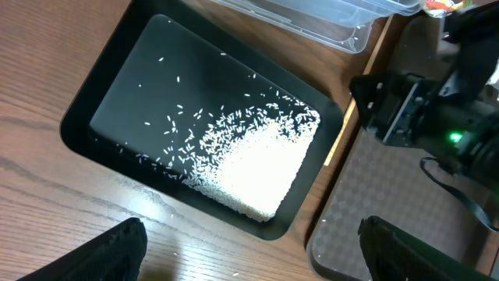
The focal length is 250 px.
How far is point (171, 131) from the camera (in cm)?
30.7
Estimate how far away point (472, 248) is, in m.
0.422
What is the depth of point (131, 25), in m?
0.284
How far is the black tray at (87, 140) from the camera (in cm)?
30.5
